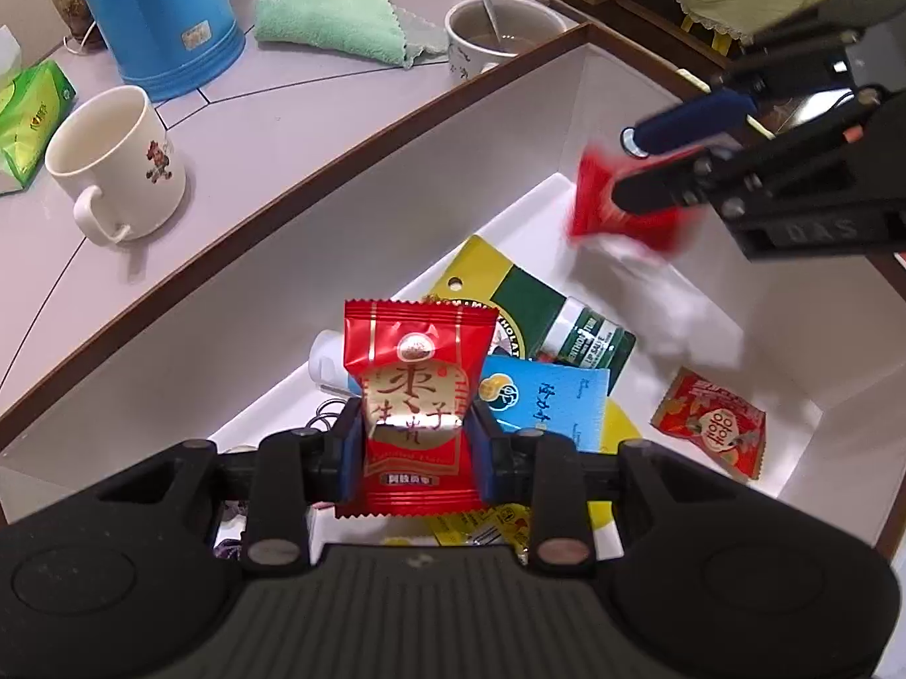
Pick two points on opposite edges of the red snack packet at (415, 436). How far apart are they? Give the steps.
Physical size ≈ 6.7 cm
Opposite edges: (413, 514), (421, 303)
Size in the image = √((421 − 413)² + (514 − 303)²) = 211 px
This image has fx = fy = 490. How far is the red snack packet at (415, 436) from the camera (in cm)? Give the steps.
Depth = focal length × physical size / size in the image = 490 × 6.7 / 211 = 15.6 cm
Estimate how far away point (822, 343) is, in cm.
20.0
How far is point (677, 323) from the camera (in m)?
0.257
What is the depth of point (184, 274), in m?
0.153
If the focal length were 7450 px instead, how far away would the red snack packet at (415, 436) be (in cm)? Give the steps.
Depth = focal length × physical size / size in the image = 7450 × 6.7 / 211 = 236.6 cm
